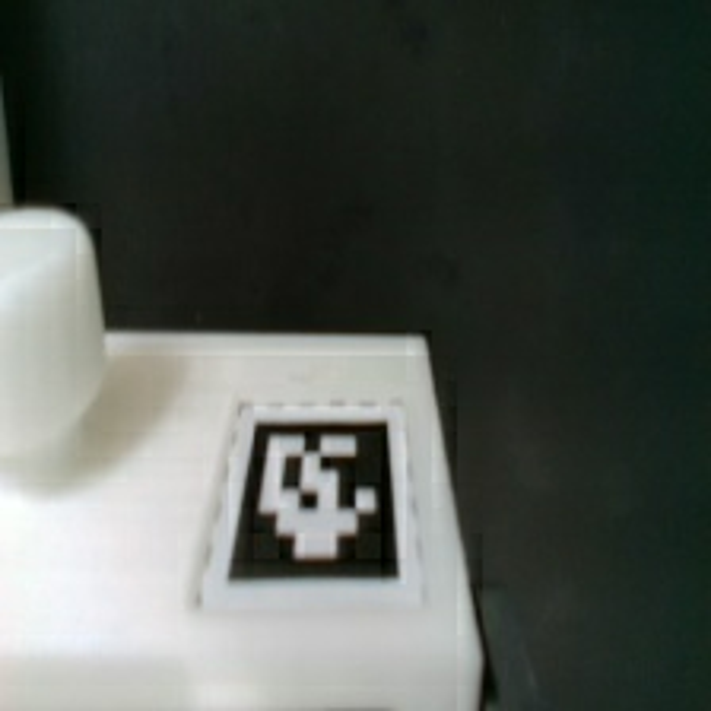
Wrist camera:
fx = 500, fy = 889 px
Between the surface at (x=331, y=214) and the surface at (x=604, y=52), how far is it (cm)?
8.0

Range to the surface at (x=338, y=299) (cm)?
15.1

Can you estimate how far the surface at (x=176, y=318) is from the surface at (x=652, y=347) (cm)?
14.6

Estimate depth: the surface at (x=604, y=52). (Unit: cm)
14.0

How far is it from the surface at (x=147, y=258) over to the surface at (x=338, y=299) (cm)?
5.6

